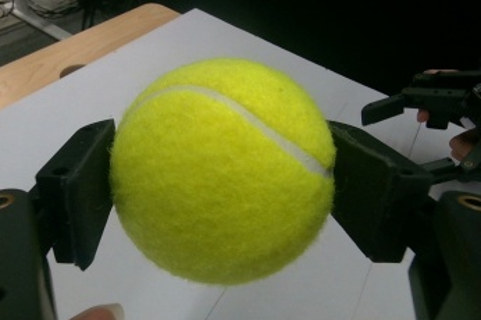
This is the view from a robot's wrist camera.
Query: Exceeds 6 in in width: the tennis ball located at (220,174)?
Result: No
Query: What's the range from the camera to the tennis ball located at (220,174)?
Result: Roughly 0.078 m
